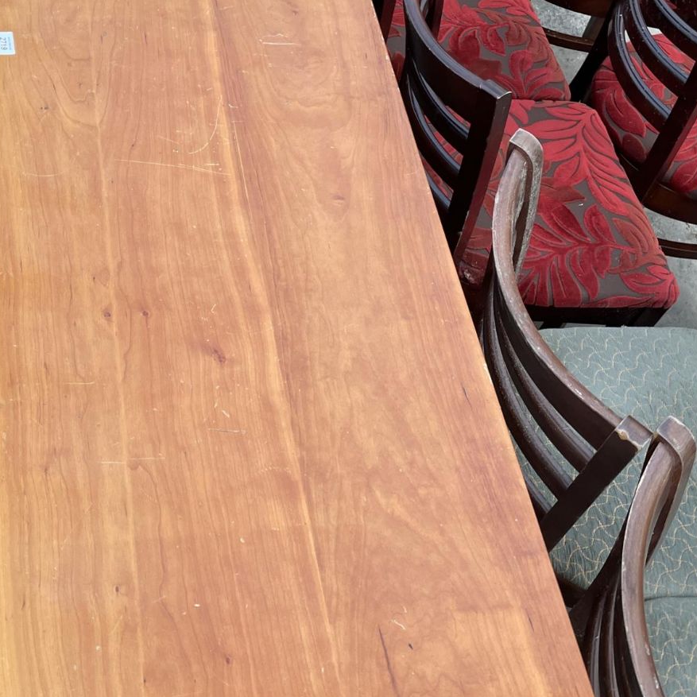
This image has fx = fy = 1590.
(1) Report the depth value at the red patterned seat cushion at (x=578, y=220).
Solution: 2346 mm
